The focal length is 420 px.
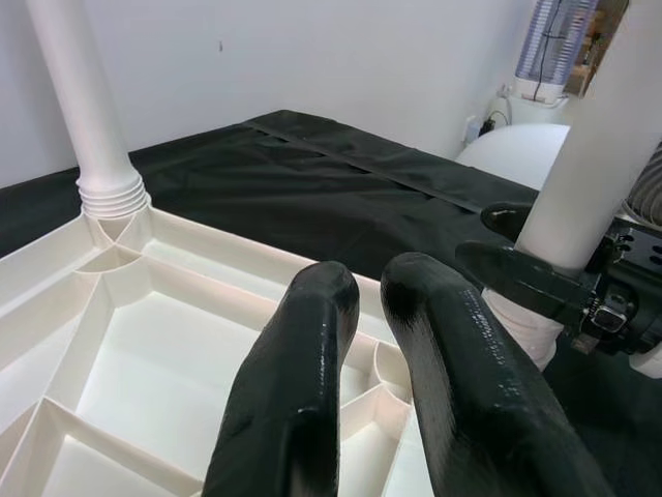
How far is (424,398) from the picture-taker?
0.235 feet

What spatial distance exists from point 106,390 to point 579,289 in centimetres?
27.0

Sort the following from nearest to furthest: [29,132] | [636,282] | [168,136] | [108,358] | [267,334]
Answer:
[267,334], [636,282], [108,358], [29,132], [168,136]

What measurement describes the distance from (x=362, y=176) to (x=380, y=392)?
1.162 ft

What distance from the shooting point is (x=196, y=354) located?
27.8 centimetres

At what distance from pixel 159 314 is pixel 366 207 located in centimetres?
25.9

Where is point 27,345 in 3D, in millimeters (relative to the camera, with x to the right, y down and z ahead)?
(-202, 64, 267)

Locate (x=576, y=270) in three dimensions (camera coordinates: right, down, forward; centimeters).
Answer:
(12.5, 1.2, 21.5)

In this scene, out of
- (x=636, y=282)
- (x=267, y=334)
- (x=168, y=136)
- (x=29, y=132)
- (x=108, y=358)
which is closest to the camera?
(x=267, y=334)

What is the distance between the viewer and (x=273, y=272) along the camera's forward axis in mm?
337

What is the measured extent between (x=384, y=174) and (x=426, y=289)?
494 millimetres

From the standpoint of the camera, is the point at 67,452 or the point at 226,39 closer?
the point at 67,452

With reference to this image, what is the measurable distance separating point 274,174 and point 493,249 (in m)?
0.358

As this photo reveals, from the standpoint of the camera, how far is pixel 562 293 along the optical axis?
0.208 metres

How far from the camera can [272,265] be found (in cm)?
33.7

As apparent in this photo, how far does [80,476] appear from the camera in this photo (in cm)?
20.1

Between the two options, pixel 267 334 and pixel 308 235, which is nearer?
pixel 267 334

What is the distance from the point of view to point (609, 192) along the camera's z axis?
0.196 meters

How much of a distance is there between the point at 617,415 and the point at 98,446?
1.022 ft

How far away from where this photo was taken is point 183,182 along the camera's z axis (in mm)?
473

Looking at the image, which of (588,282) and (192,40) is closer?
(588,282)

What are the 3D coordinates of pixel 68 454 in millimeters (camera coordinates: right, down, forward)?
(-139, 107, 211)

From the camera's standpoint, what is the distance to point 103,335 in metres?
0.281
